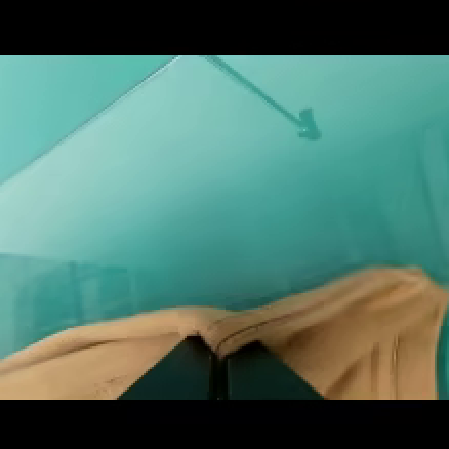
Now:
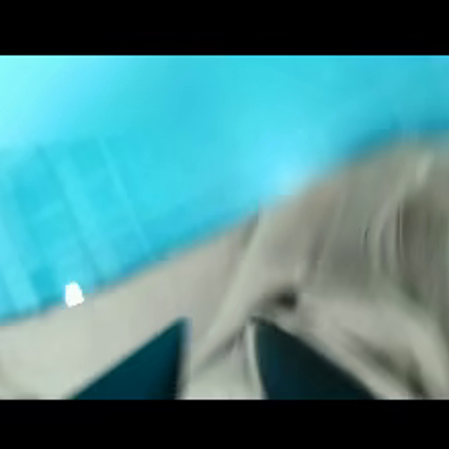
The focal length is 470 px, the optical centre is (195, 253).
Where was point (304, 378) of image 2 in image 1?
on the gripper
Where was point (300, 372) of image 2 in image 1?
on the gripper
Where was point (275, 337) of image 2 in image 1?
on the gripper
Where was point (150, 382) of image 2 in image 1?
on the gripper
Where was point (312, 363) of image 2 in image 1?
on the gripper
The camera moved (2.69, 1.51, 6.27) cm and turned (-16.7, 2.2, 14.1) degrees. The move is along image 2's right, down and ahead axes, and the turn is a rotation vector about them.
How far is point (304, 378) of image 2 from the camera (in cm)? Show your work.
Match in image 1: it moves with the camera, so can't triangulate
Depth by eye ~ 11.5 cm
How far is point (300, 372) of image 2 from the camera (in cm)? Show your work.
Match in image 1: it moves with the camera, so can't triangulate
Depth by eye ~ 11.8 cm
